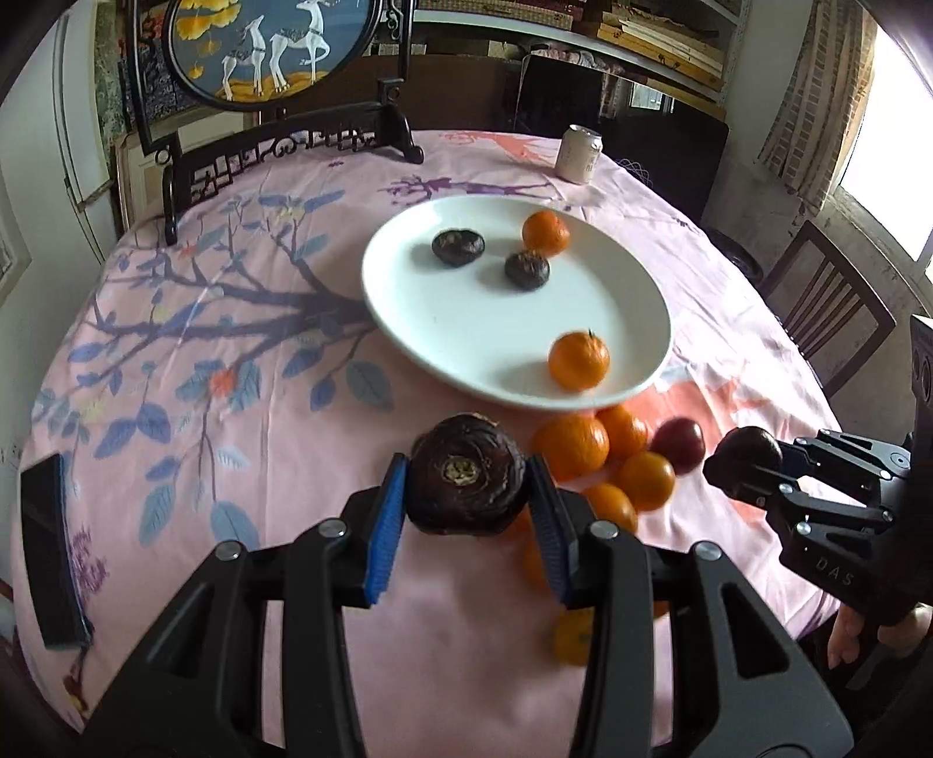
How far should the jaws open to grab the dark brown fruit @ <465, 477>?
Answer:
approximately 3.6 centimeters
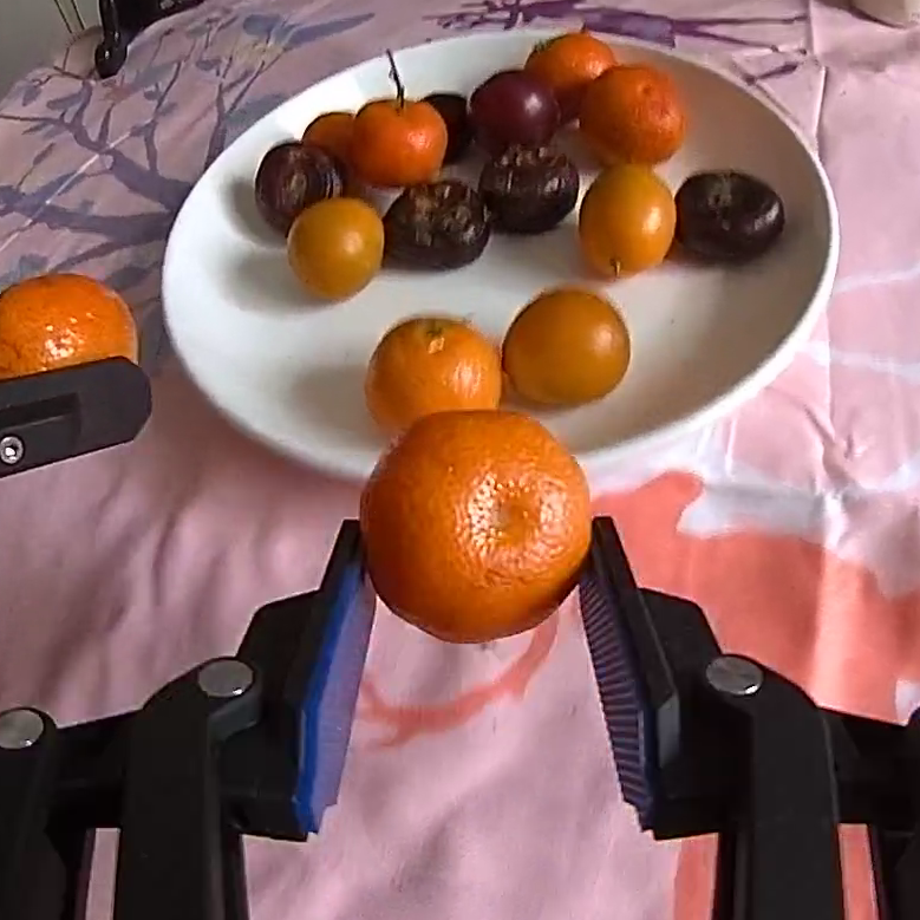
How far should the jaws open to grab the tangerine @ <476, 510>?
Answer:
approximately 3.6 centimeters
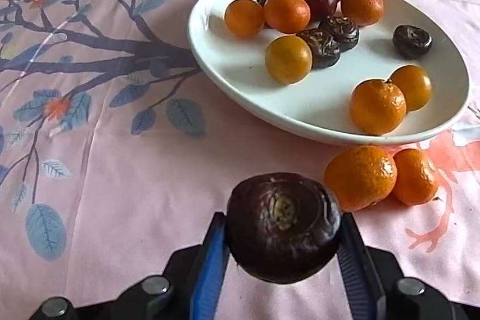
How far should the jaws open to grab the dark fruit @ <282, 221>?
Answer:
approximately 3.8 centimeters
